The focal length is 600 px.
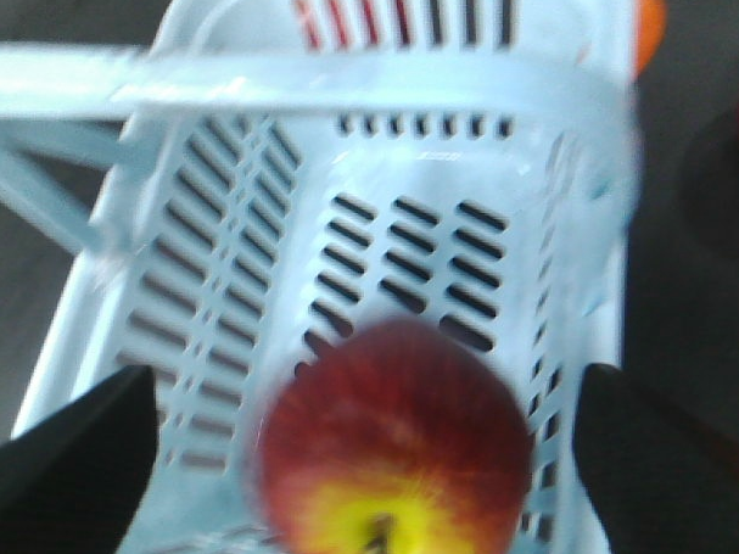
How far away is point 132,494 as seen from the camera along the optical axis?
4.25 inches

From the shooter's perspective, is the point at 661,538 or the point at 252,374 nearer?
the point at 661,538

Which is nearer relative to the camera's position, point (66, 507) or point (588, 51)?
point (66, 507)

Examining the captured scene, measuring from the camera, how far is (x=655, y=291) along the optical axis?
0.35 metres

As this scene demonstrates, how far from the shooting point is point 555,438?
0.755 ft

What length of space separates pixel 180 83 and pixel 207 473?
0.19 m

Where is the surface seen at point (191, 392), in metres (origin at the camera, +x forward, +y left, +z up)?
(0.280, 0.082, -0.053)

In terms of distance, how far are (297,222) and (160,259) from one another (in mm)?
126

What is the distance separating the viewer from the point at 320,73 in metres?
0.15

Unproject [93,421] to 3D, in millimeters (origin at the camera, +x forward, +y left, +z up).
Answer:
(94, 42, -22)

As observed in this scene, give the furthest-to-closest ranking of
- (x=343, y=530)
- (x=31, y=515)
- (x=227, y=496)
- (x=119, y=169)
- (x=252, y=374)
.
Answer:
(x=252, y=374)
(x=227, y=496)
(x=119, y=169)
(x=343, y=530)
(x=31, y=515)

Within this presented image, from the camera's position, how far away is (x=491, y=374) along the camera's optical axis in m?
0.17

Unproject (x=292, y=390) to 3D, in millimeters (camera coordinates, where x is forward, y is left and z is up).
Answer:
(170, 21, -32)

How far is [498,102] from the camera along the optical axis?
135 mm

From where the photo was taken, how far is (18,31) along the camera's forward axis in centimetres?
55.9

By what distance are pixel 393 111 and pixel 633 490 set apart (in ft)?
0.32

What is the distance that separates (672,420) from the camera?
9.5 cm

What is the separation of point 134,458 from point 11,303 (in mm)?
408

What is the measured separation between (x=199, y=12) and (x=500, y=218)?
207mm

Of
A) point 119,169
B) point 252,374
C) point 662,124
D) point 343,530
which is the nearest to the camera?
point 343,530

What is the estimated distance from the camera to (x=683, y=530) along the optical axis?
0.09 meters

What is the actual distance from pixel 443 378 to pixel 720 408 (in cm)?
23.9

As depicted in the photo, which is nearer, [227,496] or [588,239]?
[588,239]
